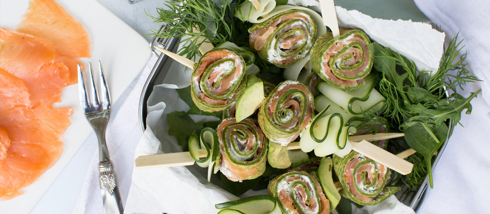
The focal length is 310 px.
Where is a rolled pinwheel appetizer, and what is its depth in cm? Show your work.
Pixel: (283, 37)
Edges: (252, 48), (315, 26)
Size in pixels = sqrt((315 - 252)**2 + (48 - 26)**2) = 67 px
Physical size ~ 4.2 cm
Depth = focal length * physical size / size in pixels = 310 * 4.2 / 67 = 19.4 cm
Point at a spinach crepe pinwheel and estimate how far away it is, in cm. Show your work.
Pixel: (363, 178)
Edges: (333, 158), (388, 196)
Size in pixels = sqrt((388 - 333)**2 + (196 - 158)**2) = 67 px
Physical size ~ 4.4 cm
Depth = focal length * physical size / size in pixels = 310 * 4.4 / 67 = 20.4 cm
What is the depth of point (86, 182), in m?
0.249
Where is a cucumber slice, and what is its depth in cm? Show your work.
Pixel: (354, 96)
Edges: (318, 90), (384, 98)
Size in pixels = sqrt((384 - 318)**2 + (98 - 90)**2) = 66 px
Physical size ~ 4.2 cm
Depth = focal length * physical size / size in pixels = 310 * 4.2 / 66 = 19.7 cm
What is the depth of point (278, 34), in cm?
18.9
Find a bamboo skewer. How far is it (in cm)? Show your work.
Pixel: (189, 160)
Edges: (136, 162), (403, 135)
Size in pixels = sqrt((403 - 136)**2 + (162 - 135)**2) = 268 px
Physical size ~ 15.2 cm
Depth = focal length * physical size / size in pixels = 310 * 15.2 / 268 = 17.6 cm
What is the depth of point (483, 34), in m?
0.205
